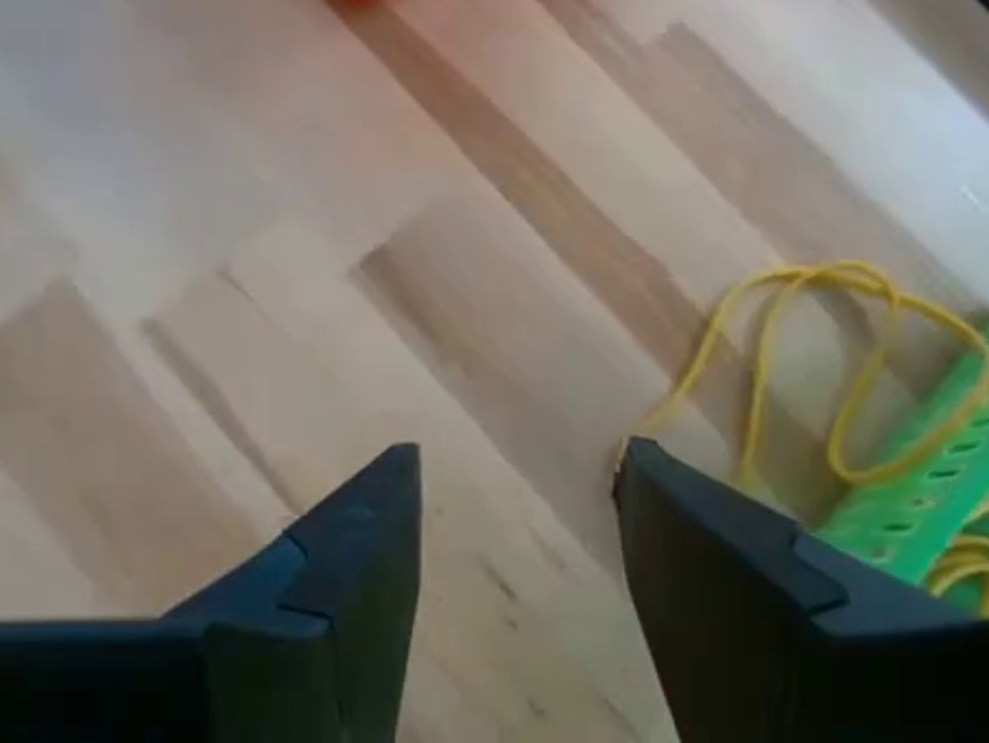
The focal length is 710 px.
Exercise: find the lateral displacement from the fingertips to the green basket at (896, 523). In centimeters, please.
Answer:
Right: 7 centimeters.
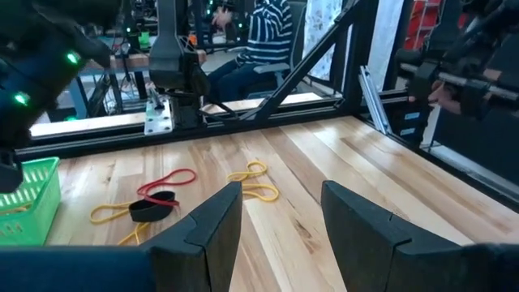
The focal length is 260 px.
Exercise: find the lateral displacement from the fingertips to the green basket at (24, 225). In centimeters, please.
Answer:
Left: 25 centimeters.
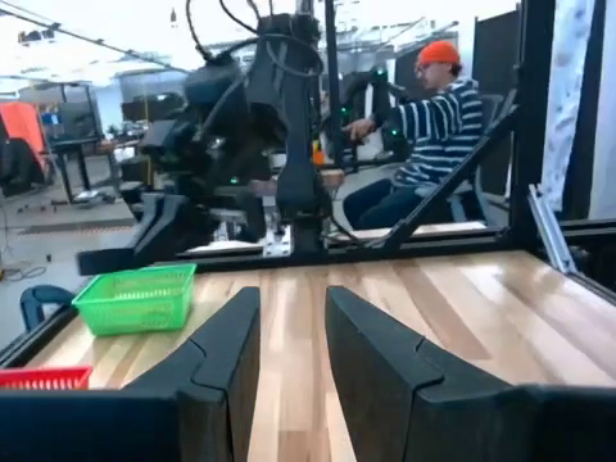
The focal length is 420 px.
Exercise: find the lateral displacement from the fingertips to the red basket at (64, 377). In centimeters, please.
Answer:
Left: 20 centimeters.
